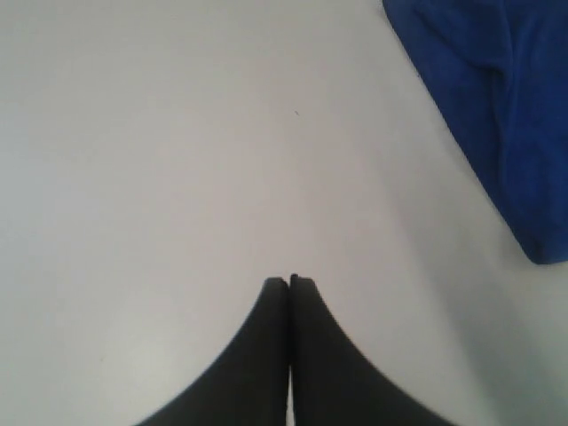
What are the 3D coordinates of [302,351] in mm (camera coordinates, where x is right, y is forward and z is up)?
(4, 83, -30)

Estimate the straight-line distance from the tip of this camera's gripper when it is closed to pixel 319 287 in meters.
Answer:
0.250

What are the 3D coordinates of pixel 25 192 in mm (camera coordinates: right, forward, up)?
(-247, 424, 1)

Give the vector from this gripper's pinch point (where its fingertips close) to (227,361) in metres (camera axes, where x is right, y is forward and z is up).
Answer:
(-0.011, -0.043, 0.002)

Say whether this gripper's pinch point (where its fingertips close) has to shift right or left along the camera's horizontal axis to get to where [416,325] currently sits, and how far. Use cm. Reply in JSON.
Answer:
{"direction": "right", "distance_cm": 10.4}

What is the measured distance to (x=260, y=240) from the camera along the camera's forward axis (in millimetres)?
385

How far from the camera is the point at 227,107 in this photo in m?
0.448

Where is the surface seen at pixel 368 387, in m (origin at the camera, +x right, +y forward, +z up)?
(0.013, 0.069, -0.030)

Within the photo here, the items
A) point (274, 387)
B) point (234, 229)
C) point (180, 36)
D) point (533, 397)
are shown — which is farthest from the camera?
point (180, 36)

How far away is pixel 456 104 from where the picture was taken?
41.6 centimetres

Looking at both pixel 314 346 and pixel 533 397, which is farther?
pixel 533 397

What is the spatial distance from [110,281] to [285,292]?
12.48 inches

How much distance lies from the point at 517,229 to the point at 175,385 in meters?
0.303

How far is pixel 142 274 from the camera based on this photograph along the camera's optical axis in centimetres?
38.1

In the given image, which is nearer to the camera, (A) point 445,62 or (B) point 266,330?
(B) point 266,330

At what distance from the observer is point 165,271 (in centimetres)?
38.1

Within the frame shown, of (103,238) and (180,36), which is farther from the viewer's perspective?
(180,36)

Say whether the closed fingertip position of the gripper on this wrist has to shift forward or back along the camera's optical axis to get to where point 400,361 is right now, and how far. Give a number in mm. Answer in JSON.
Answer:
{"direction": "forward", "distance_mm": 215}

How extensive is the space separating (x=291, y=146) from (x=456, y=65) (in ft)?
0.591

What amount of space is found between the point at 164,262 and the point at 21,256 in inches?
5.18

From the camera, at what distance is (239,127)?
0.437 m

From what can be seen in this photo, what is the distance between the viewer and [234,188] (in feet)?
1.341

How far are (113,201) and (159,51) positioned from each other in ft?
0.596

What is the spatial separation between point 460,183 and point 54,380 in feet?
1.236

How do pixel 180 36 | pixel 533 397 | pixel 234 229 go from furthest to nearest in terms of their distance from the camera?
pixel 180 36, pixel 234 229, pixel 533 397

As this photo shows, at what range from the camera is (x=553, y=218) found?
1.159 feet

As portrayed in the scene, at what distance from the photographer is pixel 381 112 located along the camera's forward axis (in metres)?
0.432
